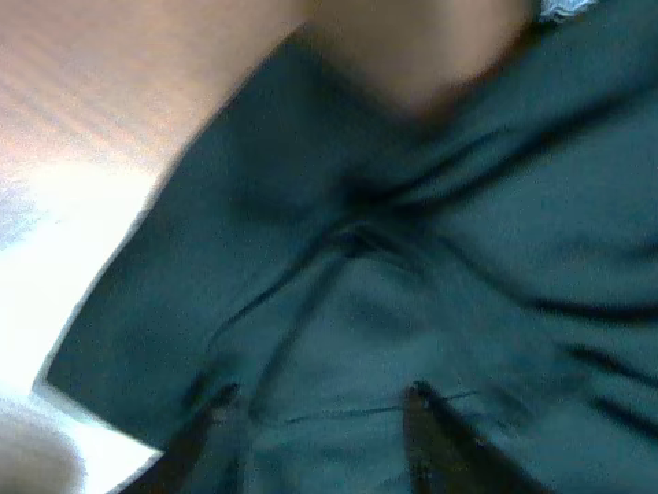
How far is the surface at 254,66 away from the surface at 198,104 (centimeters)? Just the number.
2.9
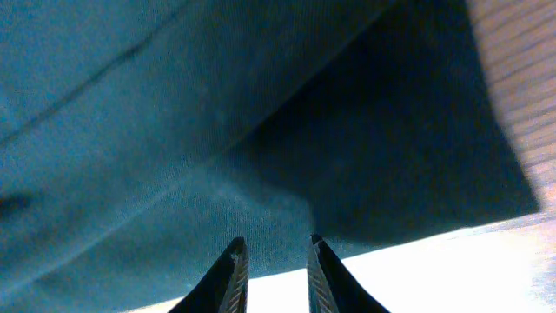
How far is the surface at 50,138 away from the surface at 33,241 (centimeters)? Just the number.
7.8
